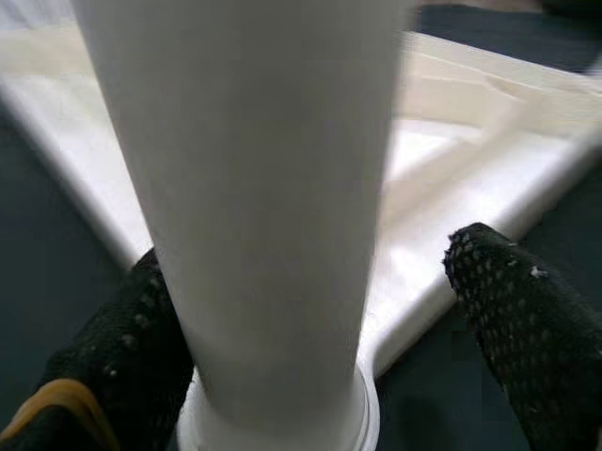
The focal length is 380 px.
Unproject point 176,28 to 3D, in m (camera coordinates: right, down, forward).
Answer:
(-0.015, -0.023, 0.045)

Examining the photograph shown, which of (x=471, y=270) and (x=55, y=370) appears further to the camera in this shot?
(x=471, y=270)

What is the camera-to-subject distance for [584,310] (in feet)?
0.206

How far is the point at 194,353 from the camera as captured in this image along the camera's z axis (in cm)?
7.2

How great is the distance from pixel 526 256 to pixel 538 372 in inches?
0.94

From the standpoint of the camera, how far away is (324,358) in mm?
68

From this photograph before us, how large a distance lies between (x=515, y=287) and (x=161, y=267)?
66 mm

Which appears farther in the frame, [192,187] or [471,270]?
[471,270]

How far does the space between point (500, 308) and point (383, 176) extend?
38mm

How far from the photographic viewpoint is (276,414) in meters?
0.073

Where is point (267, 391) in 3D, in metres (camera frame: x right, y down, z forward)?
(-0.006, 0.031, 0.069)

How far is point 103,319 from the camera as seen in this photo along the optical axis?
0.061 m

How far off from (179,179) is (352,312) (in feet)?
0.124

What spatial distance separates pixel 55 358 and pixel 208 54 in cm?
5.0

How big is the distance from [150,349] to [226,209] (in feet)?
0.096

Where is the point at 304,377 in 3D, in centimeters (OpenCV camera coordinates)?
(0.0, 2.8, 6.8)

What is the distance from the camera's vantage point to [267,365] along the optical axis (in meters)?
0.065

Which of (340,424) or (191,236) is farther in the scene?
(340,424)

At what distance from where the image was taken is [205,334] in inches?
2.54

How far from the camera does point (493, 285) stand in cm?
7.7

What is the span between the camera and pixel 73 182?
0.715ft
